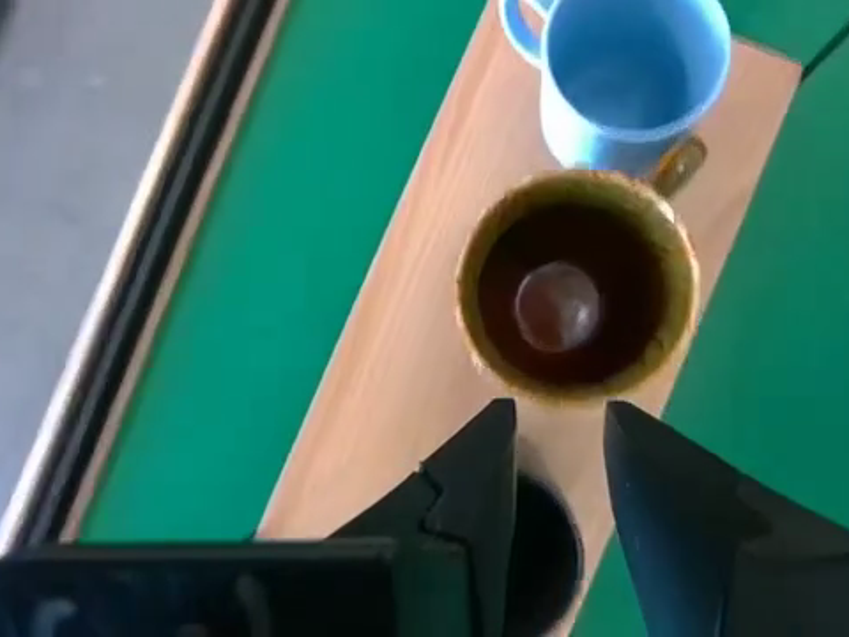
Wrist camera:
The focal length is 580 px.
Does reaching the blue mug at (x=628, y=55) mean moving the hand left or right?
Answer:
Right.
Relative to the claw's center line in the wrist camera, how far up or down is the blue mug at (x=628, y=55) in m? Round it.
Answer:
0.09 m up.
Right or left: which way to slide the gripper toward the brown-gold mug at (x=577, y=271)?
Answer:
Right.
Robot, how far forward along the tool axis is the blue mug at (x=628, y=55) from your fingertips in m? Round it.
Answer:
0.26 m.
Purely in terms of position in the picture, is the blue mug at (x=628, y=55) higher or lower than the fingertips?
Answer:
Higher.
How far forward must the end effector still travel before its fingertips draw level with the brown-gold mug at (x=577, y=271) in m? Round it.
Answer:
0.23 m.
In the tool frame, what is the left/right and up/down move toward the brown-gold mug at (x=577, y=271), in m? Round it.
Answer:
0.03 m right and 0.03 m down.
